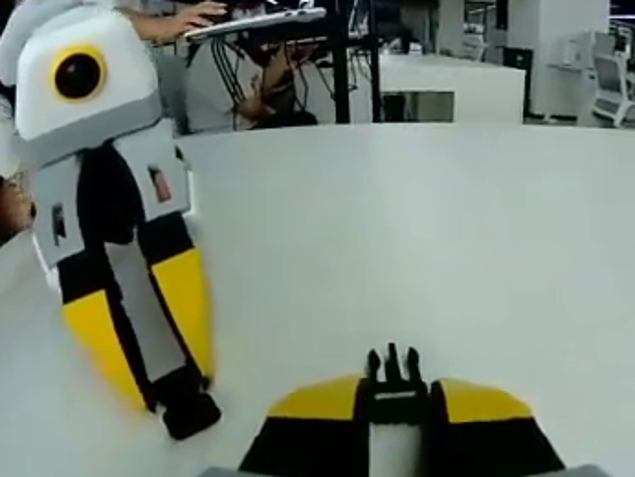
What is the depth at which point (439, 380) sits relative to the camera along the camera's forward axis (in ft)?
0.369

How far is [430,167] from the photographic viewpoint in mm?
345

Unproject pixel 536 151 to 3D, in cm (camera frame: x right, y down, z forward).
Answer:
(24.6, -9.9, 37.8)

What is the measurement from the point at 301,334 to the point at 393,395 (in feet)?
0.177

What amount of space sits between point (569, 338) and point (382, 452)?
94 millimetres

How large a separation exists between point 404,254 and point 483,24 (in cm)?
559.7

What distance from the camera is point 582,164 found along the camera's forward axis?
0.328 m

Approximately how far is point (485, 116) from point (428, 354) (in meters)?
1.997

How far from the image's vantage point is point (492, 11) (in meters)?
4.283

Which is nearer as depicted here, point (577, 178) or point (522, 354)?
point (522, 354)

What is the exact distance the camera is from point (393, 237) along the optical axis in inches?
9.16

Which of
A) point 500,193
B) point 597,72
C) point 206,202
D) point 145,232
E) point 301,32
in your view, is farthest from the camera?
point 597,72

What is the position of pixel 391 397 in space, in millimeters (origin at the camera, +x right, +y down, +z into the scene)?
(23, 55, 123)

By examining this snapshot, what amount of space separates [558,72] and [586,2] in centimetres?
94.4

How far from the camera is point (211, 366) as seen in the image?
152 mm

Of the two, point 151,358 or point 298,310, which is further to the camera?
point 298,310

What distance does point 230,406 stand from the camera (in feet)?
0.436

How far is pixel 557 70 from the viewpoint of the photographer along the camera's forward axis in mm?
3157

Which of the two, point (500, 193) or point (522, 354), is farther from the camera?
point (500, 193)

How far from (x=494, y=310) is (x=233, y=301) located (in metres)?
0.126

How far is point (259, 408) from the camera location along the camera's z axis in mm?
132

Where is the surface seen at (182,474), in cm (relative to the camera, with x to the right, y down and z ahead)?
(-5.0, 7.8, 10.6)

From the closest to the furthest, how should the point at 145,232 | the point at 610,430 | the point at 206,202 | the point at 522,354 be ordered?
the point at 610,430, the point at 522,354, the point at 145,232, the point at 206,202
